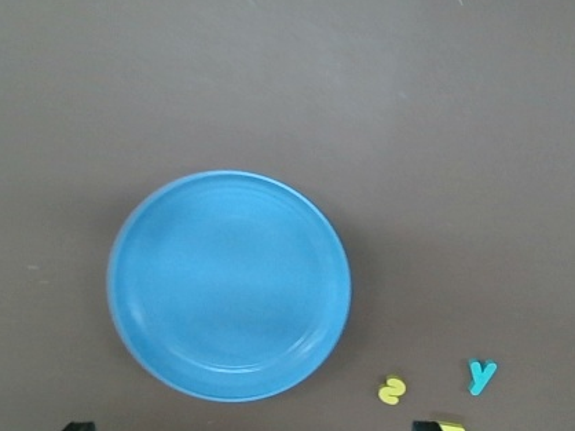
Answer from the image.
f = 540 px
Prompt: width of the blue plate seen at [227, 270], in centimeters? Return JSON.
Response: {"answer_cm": 19.8}

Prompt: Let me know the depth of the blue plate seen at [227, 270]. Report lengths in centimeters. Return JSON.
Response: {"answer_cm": 45.4}

